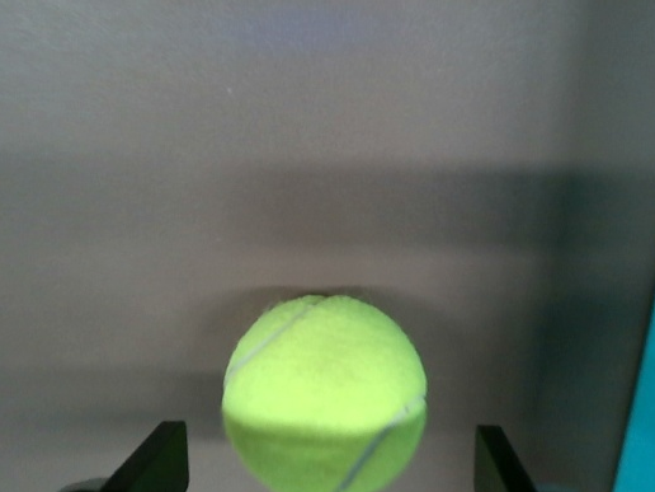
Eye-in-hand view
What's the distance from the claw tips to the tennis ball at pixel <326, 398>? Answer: About 24mm straight-line.
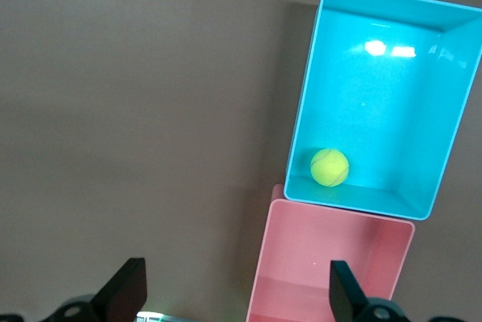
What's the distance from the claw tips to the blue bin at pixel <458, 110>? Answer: About 449mm straight-line.
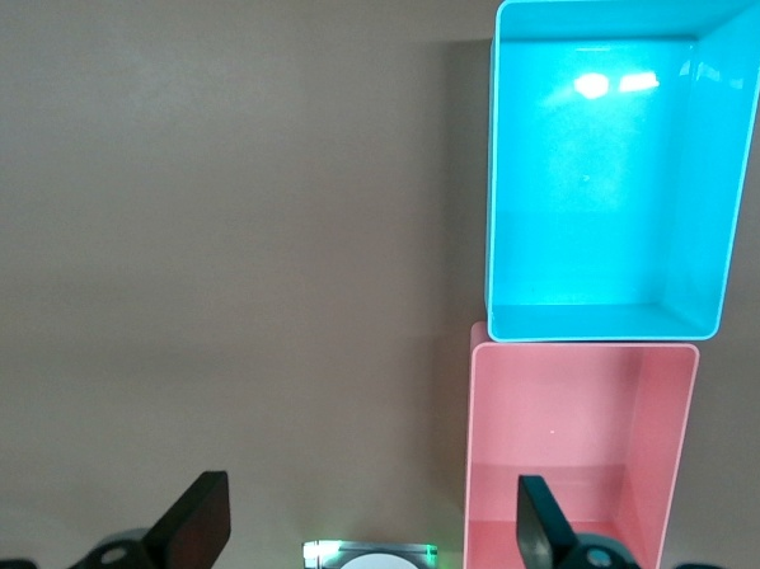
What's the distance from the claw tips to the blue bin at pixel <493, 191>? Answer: About 365mm straight-line.
